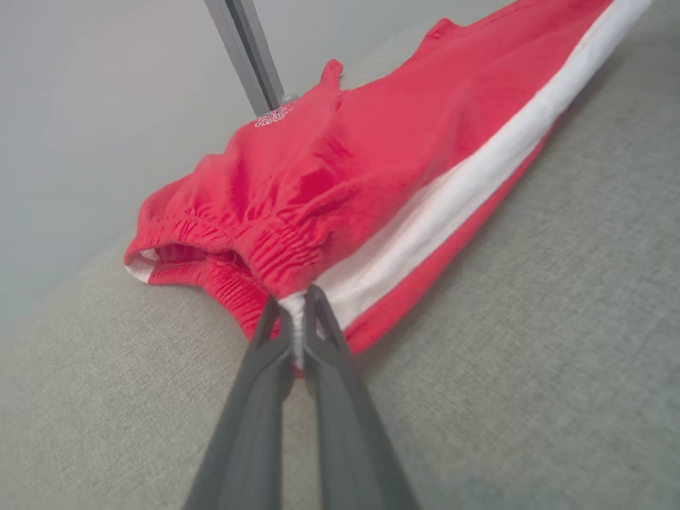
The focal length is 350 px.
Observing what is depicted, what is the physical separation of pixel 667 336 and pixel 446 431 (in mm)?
85

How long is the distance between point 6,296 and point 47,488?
17.95 inches

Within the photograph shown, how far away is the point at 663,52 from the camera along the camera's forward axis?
8.81 inches

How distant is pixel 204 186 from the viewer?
191mm

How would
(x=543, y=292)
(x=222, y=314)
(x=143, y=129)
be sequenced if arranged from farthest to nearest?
(x=143, y=129)
(x=222, y=314)
(x=543, y=292)

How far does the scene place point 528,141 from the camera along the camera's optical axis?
16.2cm

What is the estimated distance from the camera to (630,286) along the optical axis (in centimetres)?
14.4

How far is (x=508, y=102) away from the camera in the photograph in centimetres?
17.3

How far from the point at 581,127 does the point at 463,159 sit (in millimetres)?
93

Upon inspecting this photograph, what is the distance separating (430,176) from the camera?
14.7 cm

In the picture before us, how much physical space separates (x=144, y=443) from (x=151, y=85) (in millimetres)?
451

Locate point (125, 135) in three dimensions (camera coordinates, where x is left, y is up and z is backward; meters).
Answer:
(0.292, 0.163, -0.446)

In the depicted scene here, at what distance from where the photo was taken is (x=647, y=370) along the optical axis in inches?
4.99

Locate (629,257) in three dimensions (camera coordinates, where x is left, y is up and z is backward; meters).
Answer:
(-0.116, -0.001, -0.150)

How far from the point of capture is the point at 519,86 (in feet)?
0.581

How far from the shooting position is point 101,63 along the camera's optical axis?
1.267 ft

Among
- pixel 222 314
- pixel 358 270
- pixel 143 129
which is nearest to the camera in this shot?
pixel 358 270

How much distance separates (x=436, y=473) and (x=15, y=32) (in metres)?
0.525

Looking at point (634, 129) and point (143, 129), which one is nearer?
point (634, 129)

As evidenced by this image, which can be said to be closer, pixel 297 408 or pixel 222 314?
pixel 297 408

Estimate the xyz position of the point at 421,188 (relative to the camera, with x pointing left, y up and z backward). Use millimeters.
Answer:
(-32, 26, -143)

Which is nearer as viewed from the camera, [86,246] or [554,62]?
[554,62]

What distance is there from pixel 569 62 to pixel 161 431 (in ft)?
0.860
